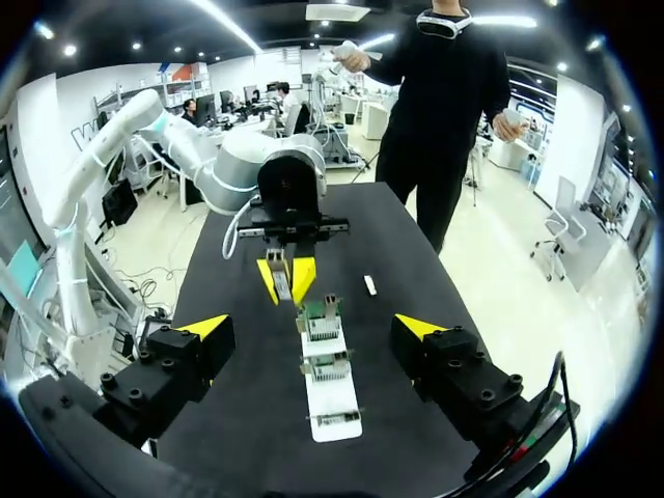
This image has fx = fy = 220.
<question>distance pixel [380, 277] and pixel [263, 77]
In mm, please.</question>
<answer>5487</answer>
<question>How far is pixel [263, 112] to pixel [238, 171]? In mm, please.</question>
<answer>2229</answer>
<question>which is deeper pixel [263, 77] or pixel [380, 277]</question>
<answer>pixel [263, 77]</answer>
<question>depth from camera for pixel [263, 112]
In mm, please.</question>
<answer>2087</answer>
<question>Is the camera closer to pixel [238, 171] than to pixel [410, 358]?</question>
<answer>no</answer>
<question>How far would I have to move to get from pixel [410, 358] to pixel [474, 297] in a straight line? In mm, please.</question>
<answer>1618</answer>
